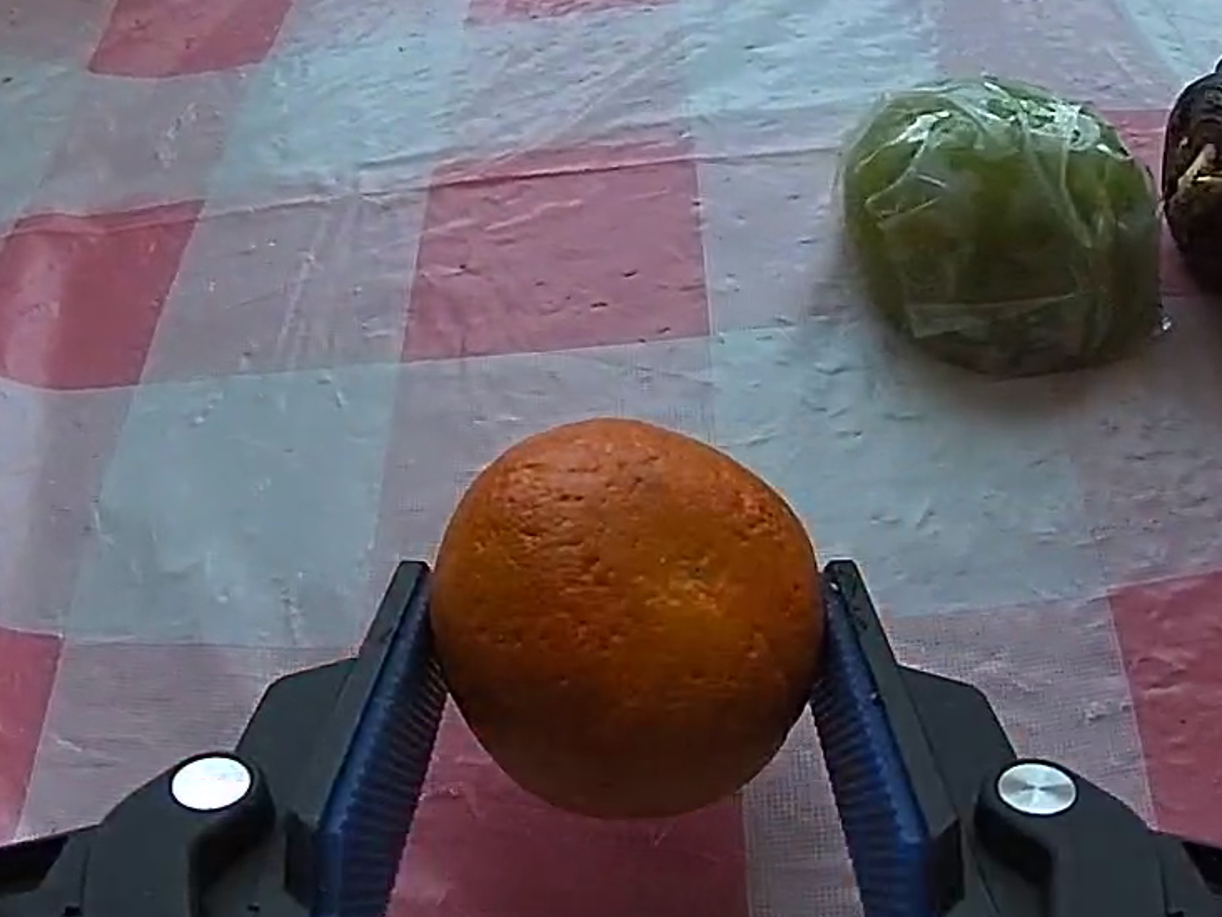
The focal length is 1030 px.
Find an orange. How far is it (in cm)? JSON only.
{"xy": [628, 613], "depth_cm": 9.5}
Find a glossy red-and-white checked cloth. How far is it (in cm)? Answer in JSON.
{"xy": [561, 34], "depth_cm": 25.0}
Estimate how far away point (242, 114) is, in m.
0.247
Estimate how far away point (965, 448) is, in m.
0.160
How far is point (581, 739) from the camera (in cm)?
9.3
